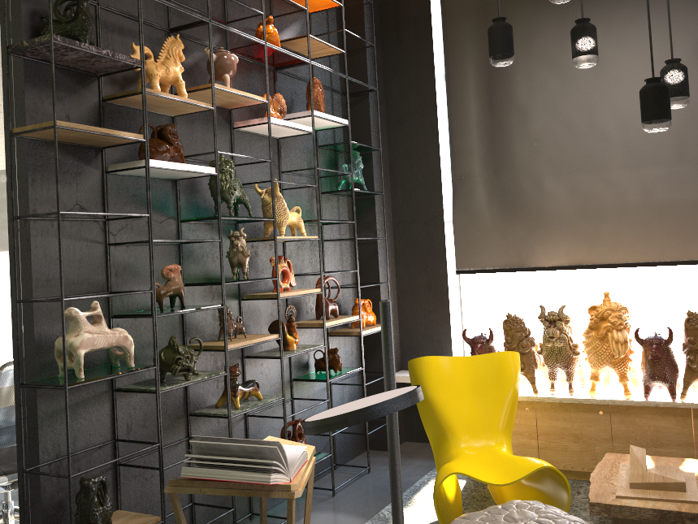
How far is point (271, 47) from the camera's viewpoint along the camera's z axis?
4132mm

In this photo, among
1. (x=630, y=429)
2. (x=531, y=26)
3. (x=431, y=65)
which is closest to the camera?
(x=630, y=429)

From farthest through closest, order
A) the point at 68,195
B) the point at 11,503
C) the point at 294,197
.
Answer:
the point at 294,197, the point at 68,195, the point at 11,503

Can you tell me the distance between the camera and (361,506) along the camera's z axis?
14.3 ft

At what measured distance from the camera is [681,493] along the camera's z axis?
333 cm

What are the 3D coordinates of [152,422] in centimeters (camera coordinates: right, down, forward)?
(-96, 78, 355)

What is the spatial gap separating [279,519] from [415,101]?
3.21 meters

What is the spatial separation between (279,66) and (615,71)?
2.31 metres

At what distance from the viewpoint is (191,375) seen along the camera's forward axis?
3575mm

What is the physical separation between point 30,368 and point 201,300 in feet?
3.53

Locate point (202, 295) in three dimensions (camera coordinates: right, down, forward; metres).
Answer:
(-0.79, 0.18, 3.92)

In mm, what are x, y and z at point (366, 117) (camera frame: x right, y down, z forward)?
(138, -1112, 5477)

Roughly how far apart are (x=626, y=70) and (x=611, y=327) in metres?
1.83

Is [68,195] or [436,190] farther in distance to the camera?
[436,190]

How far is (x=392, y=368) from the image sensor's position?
1182 millimetres

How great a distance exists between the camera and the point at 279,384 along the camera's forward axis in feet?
14.9

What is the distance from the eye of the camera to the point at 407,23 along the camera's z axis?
18.4 feet

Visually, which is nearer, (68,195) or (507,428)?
(68,195)

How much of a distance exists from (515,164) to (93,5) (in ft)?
10.3

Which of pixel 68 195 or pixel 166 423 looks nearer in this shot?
pixel 68 195

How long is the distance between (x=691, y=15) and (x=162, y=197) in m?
3.62

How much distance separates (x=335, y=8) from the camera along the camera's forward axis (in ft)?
17.8

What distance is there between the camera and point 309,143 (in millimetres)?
5002
